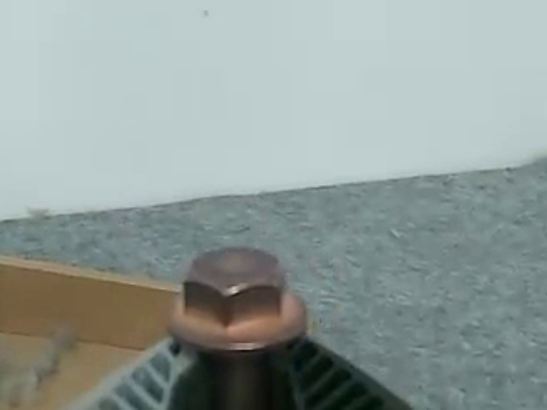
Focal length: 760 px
Q1. Does point (266,17) lie farther from the camera than point (211,317)? (Y/N)
A1. Y

Q2. Which one is more in the foreground, the copper bolt at (241,312) or point (14,107)?
A2. the copper bolt at (241,312)

Q3. How far off is the copper bolt at (241,312) from point (266,17)?
A3. roughly 465 millimetres

Q4. Can you estimate how far point (121,72) is from point (14,107)?
A4. roughly 73 millimetres

Q5. Can you tell if point (81,42) is more than 230 millimetres away from the camera? (Y/N)
A5. Y

